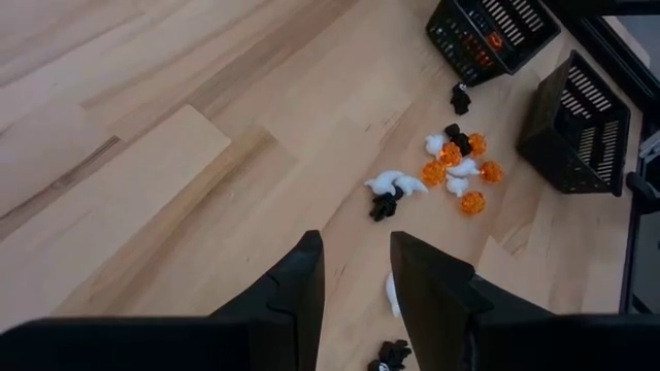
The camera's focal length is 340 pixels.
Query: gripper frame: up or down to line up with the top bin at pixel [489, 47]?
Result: up
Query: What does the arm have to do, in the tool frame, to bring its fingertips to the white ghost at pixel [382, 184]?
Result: 0.030 m to the right, 0.036 m down, 0.165 m forward
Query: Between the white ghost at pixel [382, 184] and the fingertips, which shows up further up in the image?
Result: the white ghost at pixel [382, 184]
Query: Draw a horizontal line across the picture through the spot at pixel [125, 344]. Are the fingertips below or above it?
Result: above
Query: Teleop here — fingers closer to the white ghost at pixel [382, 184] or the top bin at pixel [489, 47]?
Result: white ghost
